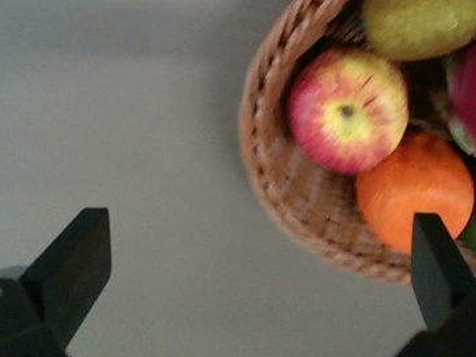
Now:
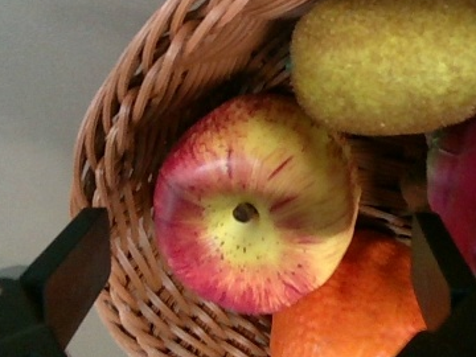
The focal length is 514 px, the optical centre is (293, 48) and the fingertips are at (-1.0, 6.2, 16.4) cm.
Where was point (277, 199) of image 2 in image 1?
[366, 100]
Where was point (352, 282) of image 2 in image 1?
[407, 155]
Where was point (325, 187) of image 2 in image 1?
[392, 90]
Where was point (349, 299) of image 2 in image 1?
[408, 164]
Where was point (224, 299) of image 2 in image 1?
[339, 163]
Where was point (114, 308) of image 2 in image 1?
[267, 185]
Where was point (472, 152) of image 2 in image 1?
[472, 62]
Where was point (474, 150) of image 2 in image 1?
[473, 60]
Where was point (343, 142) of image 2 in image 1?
[395, 68]
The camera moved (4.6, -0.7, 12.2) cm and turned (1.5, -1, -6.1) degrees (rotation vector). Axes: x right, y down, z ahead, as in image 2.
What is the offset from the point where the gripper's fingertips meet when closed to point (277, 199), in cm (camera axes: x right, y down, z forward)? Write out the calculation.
In image 1: (366, 100)
Lens distortion: small
Corrected for the turn = (366, 100) rotated by (-1.5, 1, 6.1) degrees = (369, 122)
Shift in x = 369 − 277 = 92 px
Pixels from centre = 369 − 293 = 76 px
Depth = (focal length × move right − pixels from centre × move ahead) ÷ shift = (514 × 4.6 − 76 × 12.2) ÷ 92 = (2364.4 − 927.2) ÷ 92 = 1437.2 ÷ 92 = 15.6 cm
Right of the camera = (x − centre x) × depth ÷ focal length = (277 − 293) × 15.6 ÷ 514 = -0.5 cm
Down from the camera = (y − centre y) × depth ÷ focal length = (199 − 48) × 15.6 ÷ 514 = 4.6 cm
From the fingertips = (right, down, depth) − fingertips = (-0.5, 4.6, 15.6) − (-1.0, 6.2, 16.4) = (0.5, -1.6, -0.8) cm
Between the fingers? maybe
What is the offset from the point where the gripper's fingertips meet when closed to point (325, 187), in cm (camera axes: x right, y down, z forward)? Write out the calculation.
In image 1: (392, 90)
Lens distortion: small
Corrected for the turn = (392, 90) rotated by (-1.5, 1, 6.1) degrees = (396, 115)
Shift in y = 115 − 187 = -72 px
Pixels from centre = 115 − 48 = 67 px
Depth = (focal length × move down − pixels from centre × move ahead) ÷ shift = (514 × (-0.7) − 67 × 12.2) ÷ (-72) = (-359.8 − 817.4) ÷ (-72) = -1177.2 ÷ (-72) = 16.4 cm
Right of the camera = (x − centre x) × depth ÷ focal length = (325 − 293) × 16.4 ÷ 514 = 1.0 cm
Down from the camera = (y − centre y) × depth ÷ focal length = (187 − 48) × 16.4 ÷ 514 = 4.4 cm
From the fingertips = (right, down, depth) − fingertips = (1.0, 4.4, 16.4) − (-1.0, 6.2, 16.4) = (2.0, -1.8, 0.0) cm
Between the fingers? maybe
